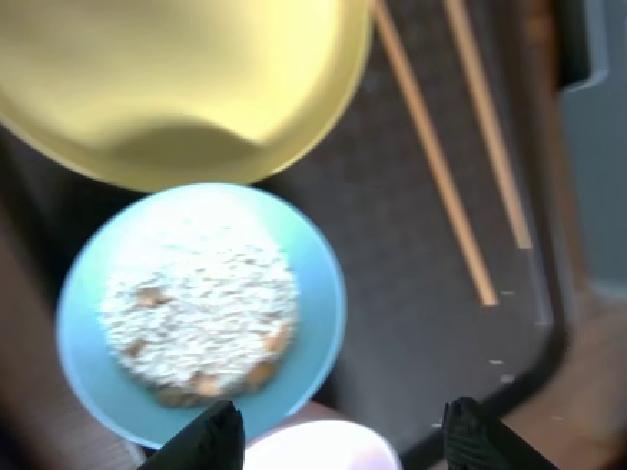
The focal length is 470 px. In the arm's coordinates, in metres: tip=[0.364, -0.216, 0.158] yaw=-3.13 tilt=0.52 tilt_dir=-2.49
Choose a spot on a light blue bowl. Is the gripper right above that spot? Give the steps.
Light blue bowl: at (116, 400)
Where the gripper would land: (211, 285)
Error right in the image ≈ -0.045 m
Error up in the image ≈ -0.044 m
Image right, in the arm's axes = (cos(yaw), sin(yaw)) = (cos(-3.13), sin(-3.13)) = (-1.000, -0.012)
Image up, in the arm's axes = (-sin(yaw), cos(yaw)) = (0.012, -1.000)
Move = error right × image right + error up × image up = -0.045 × (-1.000, -0.012) + (-0.044) × (0.012, -1.000) = (0.044, 0.045) m
New position = tip + move = (0.364, -0.216) + (0.044, 0.045) = (0.408, -0.171) m
Length of the move = √(0.044² + 0.045²) = 0.063 m
Lined up (within 0.02 m)? 0.063 ≥ 0.02, so no
